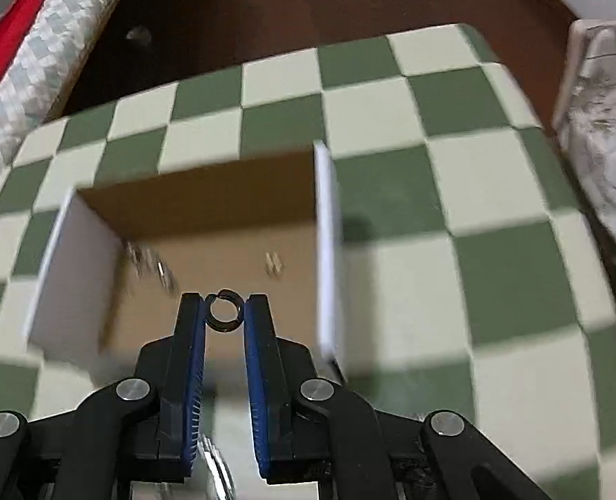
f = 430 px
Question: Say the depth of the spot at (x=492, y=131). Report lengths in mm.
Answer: Its depth is about 296 millimeters.

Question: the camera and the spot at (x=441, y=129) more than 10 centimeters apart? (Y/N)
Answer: Y

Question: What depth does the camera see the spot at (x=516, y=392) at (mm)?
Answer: The camera is 211 millimeters from the spot at (x=516, y=392).

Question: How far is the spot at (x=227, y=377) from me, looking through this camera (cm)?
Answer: Around 24.5 centimeters.

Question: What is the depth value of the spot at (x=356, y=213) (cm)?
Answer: The spot at (x=356, y=213) sits about 28.8 centimeters away.

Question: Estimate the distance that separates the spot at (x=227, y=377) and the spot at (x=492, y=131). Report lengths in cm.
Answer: ~25.5 centimeters

